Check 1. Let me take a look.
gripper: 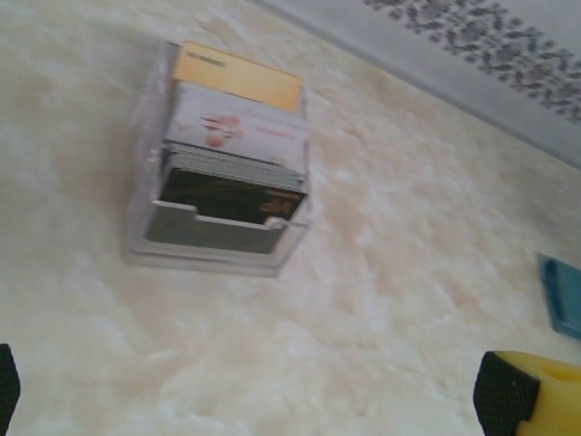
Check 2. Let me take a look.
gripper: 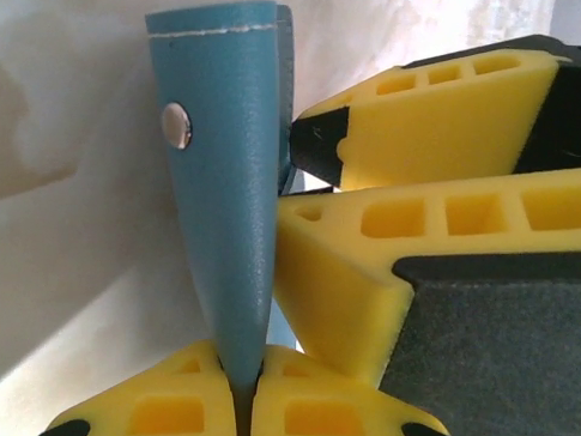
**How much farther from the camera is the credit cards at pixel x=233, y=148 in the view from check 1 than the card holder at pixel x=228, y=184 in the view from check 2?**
216mm.

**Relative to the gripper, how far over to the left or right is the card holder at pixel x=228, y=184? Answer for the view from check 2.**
3mm to the left.

